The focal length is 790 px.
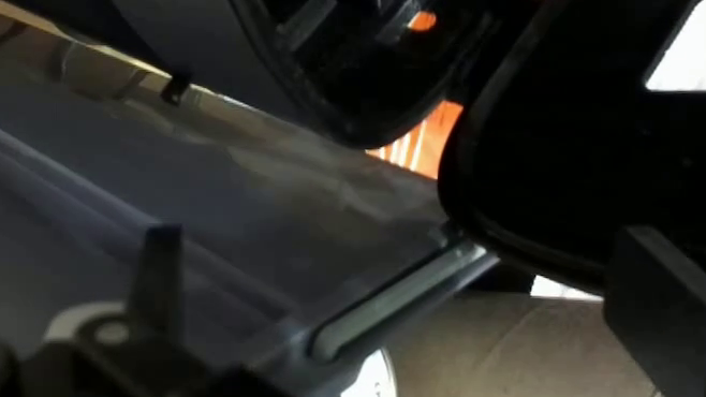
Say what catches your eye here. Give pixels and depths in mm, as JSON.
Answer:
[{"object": "lid", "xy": [585, 174], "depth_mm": 199}]

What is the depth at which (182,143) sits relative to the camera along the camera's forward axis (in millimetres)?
247

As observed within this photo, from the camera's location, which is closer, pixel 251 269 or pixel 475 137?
pixel 251 269

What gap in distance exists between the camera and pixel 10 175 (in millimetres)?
224

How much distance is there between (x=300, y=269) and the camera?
190mm

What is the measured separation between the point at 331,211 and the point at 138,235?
0.053m

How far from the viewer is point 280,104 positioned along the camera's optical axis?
0.658 ft

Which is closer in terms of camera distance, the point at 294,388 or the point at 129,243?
the point at 294,388

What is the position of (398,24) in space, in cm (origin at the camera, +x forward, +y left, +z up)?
(26.3, -1.5, 5.8)

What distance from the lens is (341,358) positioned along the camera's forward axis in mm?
171

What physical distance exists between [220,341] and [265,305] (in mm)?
17

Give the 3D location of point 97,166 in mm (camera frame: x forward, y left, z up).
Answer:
(226, 76, 9)

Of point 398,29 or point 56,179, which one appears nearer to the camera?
point 56,179

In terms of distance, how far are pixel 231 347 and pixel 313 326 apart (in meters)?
0.019

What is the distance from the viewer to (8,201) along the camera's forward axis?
0.210 m

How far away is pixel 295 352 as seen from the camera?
0.165 m

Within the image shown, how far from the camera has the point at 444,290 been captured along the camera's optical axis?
198mm

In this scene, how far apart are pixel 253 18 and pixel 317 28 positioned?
8.8 centimetres
